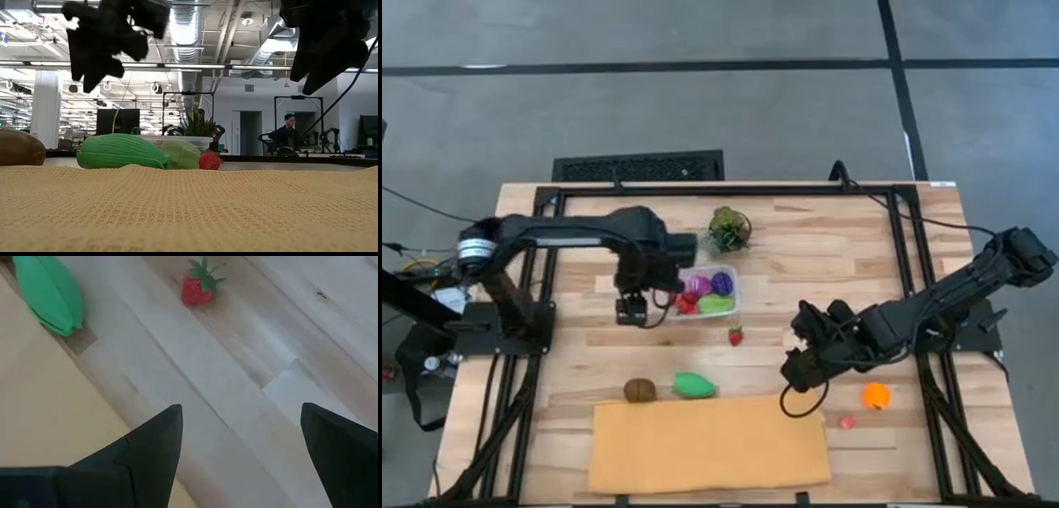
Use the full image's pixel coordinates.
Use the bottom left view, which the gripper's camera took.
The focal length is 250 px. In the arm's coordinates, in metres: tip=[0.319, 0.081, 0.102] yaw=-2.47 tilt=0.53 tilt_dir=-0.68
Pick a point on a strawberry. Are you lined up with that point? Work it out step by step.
Strawberry: at (196, 289)
Where the gripper would land: (247, 411)
Gap right in the image ≈ -0.044 m
Gap up in the image ≈ 0.107 m
Image right, in the arm's axes = (cos(yaw), sin(yaw)) = (cos(-2.47), sin(-2.47)) = (-0.783, -0.622)
Image up, in the arm's axes = (-sin(yaw), cos(yaw)) = (0.622, -0.783)
Move = gap right × image right + gap up × image up = -0.044 × (-0.783, -0.622) + 0.107 × (0.622, -0.783) = (0.101, -0.056) m
New position = tip + move = (0.319, 0.081) + (0.101, -0.056) = (0.420, 0.025) m
Distance to move = √(0.101² + (-0.056)²) = 0.115 m
Lined up (within 0.02 m)? 0.115 ≥ 0.02, so no
